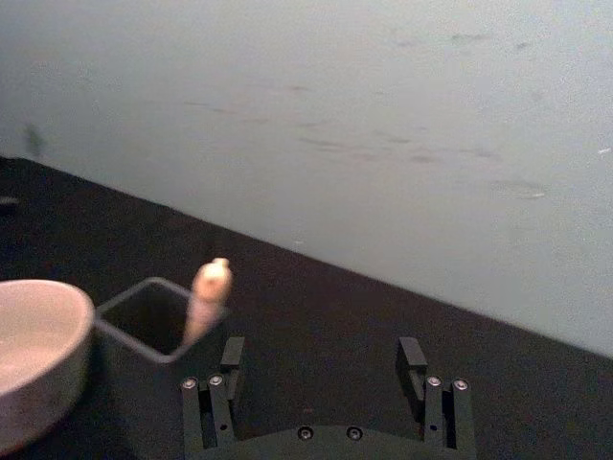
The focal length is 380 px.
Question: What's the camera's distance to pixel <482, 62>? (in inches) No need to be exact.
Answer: Roughly 14in.

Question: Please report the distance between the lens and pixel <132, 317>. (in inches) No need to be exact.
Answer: Roughly 10in.

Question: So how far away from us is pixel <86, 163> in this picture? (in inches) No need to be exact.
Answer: Roughly 28in.

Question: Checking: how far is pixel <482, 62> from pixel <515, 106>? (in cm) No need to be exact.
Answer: Roughly 5cm.

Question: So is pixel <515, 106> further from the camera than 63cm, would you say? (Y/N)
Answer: N.

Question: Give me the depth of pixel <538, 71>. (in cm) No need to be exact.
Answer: Roughly 33cm.

